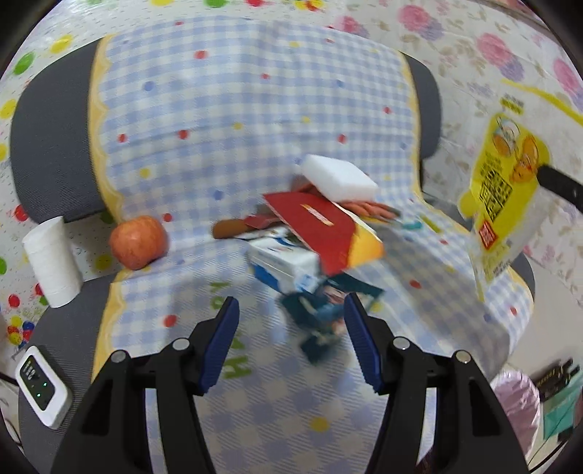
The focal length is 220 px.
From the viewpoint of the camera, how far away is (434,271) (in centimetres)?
25.1

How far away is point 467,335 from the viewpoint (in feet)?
0.539

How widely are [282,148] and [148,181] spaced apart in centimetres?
19.6

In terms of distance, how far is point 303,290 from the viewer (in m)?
0.187

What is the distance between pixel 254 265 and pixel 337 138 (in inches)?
10.15

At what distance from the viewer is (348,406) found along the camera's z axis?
5.00 inches

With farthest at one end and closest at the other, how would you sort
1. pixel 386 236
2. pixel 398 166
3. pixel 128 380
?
pixel 398 166
pixel 386 236
pixel 128 380

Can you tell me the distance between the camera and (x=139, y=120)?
19.9 centimetres

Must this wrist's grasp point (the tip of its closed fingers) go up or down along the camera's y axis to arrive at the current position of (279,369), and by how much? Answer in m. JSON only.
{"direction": "down", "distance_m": 0.061}

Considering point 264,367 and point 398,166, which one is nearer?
point 264,367

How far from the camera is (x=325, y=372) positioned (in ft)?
0.492

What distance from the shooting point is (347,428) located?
114mm

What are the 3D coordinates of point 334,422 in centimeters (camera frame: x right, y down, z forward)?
(3.0, 12.2, 11.9)

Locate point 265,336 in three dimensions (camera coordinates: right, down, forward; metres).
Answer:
(-0.022, 0.077, 0.180)

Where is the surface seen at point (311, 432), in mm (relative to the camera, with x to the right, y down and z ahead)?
(14, 127, 114)

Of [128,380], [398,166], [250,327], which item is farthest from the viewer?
[398,166]

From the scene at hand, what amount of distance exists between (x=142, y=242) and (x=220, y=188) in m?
0.131

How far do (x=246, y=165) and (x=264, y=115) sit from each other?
0.252 ft

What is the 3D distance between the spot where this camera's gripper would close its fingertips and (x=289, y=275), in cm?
5.9

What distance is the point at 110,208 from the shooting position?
23.8cm

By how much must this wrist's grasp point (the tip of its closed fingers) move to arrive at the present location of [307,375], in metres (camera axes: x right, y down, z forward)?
(0.013, 0.063, 0.020)

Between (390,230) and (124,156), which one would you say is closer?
(124,156)

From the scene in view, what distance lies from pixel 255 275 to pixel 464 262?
1.003 ft

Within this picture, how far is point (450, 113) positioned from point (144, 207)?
29.57 inches

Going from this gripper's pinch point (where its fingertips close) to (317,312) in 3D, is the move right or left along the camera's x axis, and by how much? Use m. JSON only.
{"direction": "right", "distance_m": 0.020}

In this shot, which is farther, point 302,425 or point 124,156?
point 124,156

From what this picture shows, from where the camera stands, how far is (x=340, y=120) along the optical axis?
327mm
